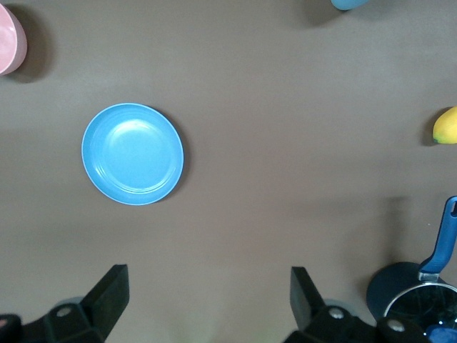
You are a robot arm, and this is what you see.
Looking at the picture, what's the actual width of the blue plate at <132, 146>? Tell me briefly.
Close to 7.9 inches.
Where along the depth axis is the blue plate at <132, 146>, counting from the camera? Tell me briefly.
Roughly 21.5 inches from the viewpoint.
